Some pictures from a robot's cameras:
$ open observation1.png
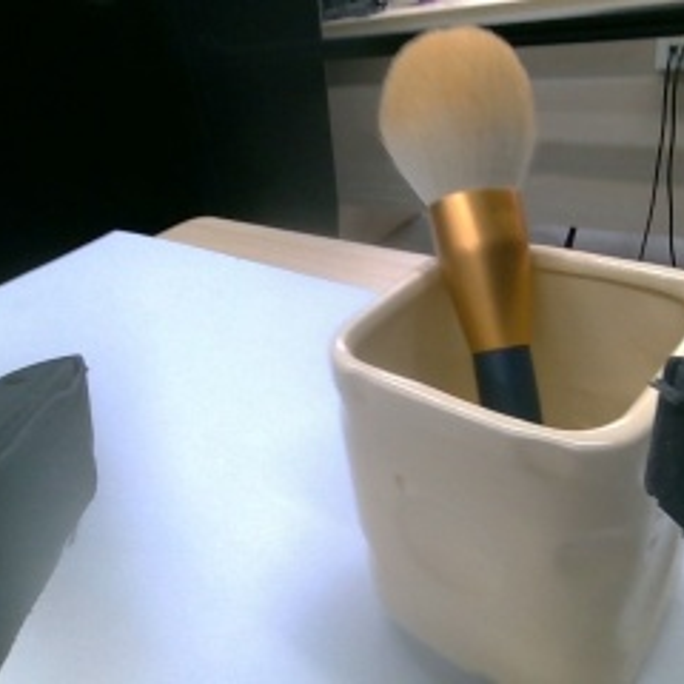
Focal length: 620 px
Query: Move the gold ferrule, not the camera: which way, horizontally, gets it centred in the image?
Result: left
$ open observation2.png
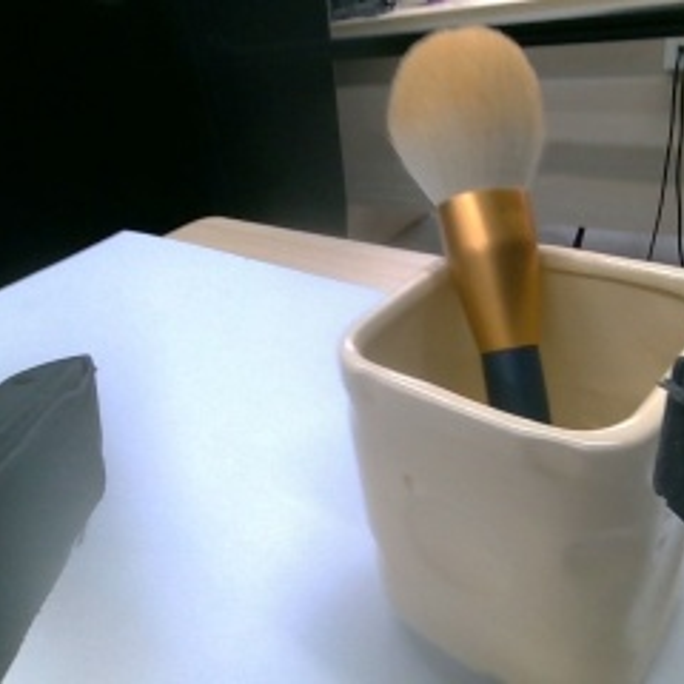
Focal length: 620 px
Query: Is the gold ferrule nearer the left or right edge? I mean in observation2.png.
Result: right
